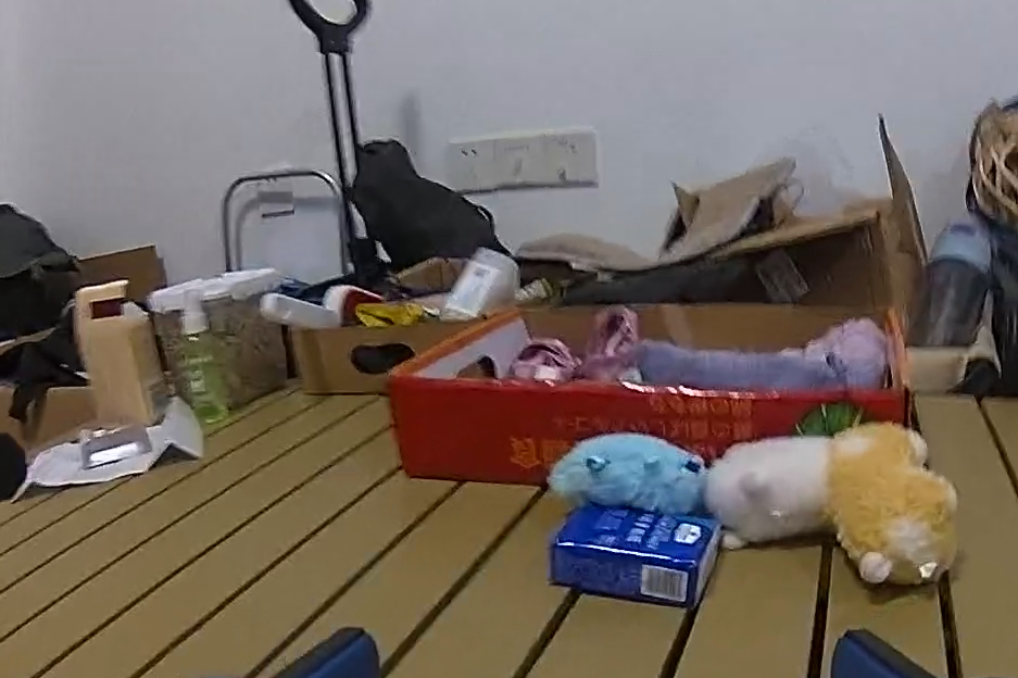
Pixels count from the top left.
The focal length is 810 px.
Query: Tell me whether the blue packet is left or right of the yellow plush at [896, 503] in the image.
Result: Left.
Query: Hey, can you tell me if the blue plush at [625, 473] is wider than 2 in? (yes/no)
Result: No.
Query: Determine if the yellow plush at [896, 503] sits right or left of the blue plush at [625, 473] in the picture.
Result: Right.
Query: With respect to the yellow plush at [896, 503], what is the relative position of the white plush at [766, 492] along the camera's left/right, up/down and forward/back axes?
Result: Left: 2.0 in; up: 0.1 in; forward: 1.8 in.
